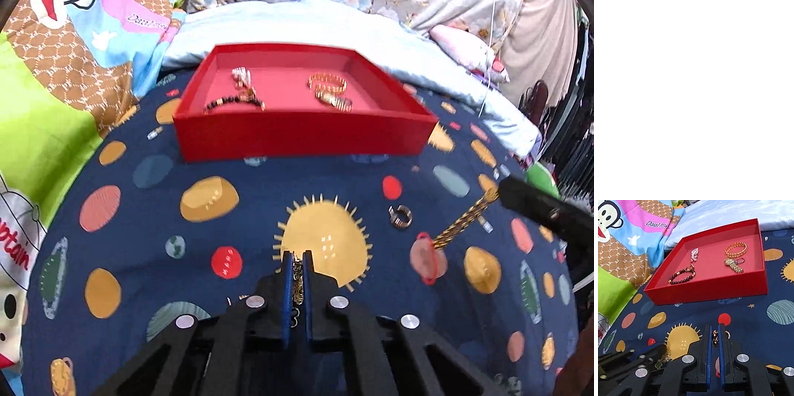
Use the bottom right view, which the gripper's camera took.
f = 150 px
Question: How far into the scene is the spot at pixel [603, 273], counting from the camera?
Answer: About 414 mm from the camera.

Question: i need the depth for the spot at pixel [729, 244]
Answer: Depth: 387 mm.

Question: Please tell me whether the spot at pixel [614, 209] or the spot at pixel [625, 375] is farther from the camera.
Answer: The spot at pixel [614, 209] lies farther out.

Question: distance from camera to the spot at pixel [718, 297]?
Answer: About 254 mm from the camera.

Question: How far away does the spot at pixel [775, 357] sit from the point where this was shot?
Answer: Its depth is about 152 mm.

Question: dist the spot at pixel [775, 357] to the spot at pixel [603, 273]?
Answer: Somewhere around 497 mm.

